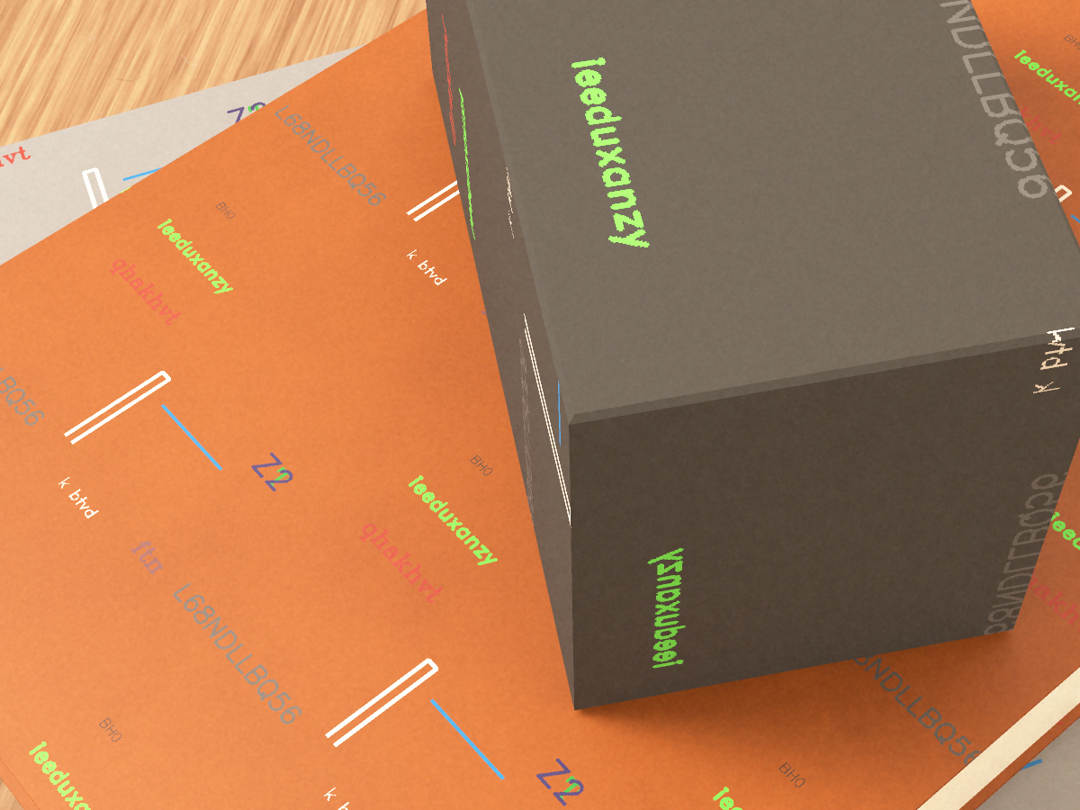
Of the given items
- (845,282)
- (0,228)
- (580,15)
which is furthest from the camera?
(0,228)

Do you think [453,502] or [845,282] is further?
[453,502]

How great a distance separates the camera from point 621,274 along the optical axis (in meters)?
0.245

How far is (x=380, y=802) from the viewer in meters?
0.288

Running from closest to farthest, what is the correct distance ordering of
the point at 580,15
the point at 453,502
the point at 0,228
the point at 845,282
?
the point at 845,282
the point at 580,15
the point at 453,502
the point at 0,228

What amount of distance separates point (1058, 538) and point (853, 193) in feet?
0.275

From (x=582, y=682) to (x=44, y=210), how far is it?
0.527 feet

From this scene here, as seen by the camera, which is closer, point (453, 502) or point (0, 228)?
point (453, 502)

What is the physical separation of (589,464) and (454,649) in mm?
68

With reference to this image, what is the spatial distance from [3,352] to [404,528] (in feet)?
0.247

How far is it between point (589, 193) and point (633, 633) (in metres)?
0.063

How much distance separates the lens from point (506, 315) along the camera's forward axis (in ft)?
0.971

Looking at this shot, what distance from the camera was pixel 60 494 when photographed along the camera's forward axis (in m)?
0.318

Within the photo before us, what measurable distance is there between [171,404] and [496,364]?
2.06 inches

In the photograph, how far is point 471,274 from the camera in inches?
13.43

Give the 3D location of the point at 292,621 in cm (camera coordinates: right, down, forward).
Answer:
(-3.7, 3.2, 30.4)

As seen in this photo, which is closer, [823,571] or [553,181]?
[553,181]

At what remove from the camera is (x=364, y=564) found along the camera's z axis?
310mm

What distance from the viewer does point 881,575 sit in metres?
0.278

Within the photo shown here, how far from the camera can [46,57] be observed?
45.0 cm

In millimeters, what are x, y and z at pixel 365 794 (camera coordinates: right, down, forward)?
(-25, 55, 288)

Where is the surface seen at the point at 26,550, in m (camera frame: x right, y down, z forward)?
(-0.078, 0.022, 0.313)

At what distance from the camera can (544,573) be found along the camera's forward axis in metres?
0.305
